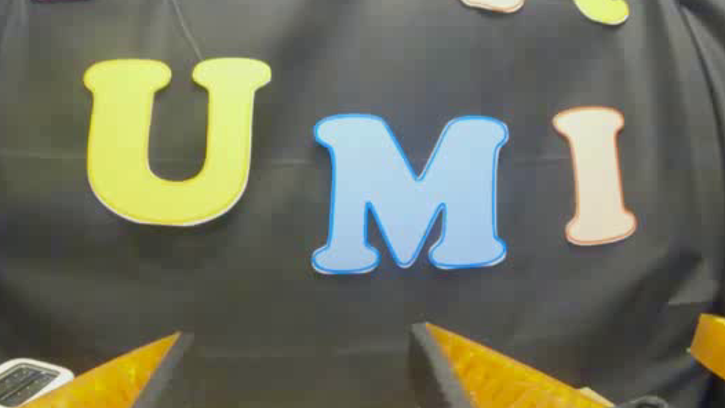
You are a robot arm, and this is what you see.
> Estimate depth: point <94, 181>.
I'd estimate 26.9 inches.
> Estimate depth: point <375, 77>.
Depth: 31.1 inches.
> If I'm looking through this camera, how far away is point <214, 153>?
28.7 inches, roughly.
